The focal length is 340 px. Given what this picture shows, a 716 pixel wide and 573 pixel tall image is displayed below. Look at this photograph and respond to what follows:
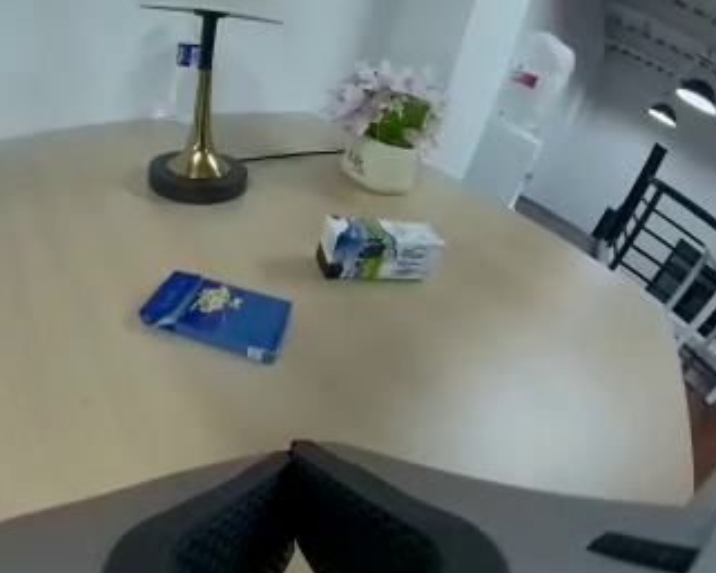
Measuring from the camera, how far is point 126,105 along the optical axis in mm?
500

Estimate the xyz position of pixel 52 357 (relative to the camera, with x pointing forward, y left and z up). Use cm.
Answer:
(15.7, 19.3, -4.8)

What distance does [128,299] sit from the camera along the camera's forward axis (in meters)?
0.216

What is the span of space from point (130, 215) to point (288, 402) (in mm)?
264

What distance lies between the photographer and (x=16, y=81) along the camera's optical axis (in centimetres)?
31.7

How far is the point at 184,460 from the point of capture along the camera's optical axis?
0.494 feet

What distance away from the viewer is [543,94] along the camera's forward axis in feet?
4.787

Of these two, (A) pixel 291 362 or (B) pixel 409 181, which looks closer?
(A) pixel 291 362

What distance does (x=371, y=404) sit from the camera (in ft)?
0.731

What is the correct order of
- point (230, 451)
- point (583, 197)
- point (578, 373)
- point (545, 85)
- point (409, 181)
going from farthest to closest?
point (583, 197) → point (545, 85) → point (409, 181) → point (578, 373) → point (230, 451)

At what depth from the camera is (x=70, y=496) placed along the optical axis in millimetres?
110

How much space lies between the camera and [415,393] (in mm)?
243

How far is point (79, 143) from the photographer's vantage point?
39.3 cm

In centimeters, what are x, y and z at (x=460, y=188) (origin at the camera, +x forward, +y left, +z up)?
(68.5, -21.6, 20.1)

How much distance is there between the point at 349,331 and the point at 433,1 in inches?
44.55

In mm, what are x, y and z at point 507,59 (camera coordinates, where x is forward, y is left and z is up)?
(1243, -666, 944)

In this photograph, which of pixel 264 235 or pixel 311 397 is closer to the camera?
pixel 311 397

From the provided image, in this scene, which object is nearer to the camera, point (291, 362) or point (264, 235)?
point (291, 362)

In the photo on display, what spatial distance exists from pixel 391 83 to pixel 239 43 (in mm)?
441

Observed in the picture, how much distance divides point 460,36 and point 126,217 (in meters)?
1.080

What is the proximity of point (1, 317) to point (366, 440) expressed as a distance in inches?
10.77

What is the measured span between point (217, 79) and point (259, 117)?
0.135m

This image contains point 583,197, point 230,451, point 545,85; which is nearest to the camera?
point 230,451
